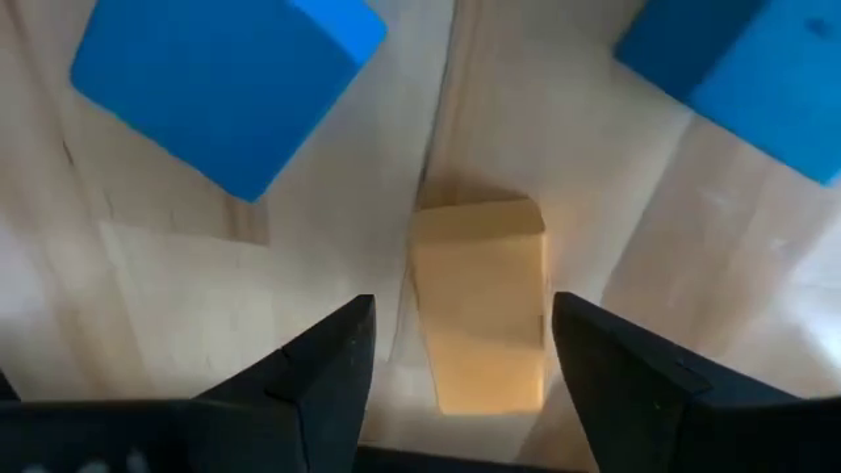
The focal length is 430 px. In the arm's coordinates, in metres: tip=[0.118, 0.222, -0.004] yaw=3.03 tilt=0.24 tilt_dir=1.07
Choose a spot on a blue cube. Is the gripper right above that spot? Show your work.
Blue cube: at (224, 74)
Going straight down, the gripper lands at: (470, 310)
Gap right in the image ≈ -0.039 m
Gap up in the image ≈ 0.061 m
Image right, in the arm's axes = (cos(yaw), sin(yaw)) = (cos(3.03), sin(3.03)) = (-0.994, 0.111)
Image up, in the arm's axes = (-sin(yaw), cos(yaw)) = (-0.111, -0.994)
Move = gap right * image right + gap up * image up = -0.039 * (-0.994, 0.111) + 0.061 * (-0.111, -0.994) = (0.032, -0.065) m
Goal = tip + move = (0.118, 0.222) + (0.032, -0.065) = (0.150, 0.157) m
Distance to move = sqrt(0.032^2 + (-0.065)^2) = 0.072 m
Lined up (within 0.02 m)? 0.072 >= 0.02, so no
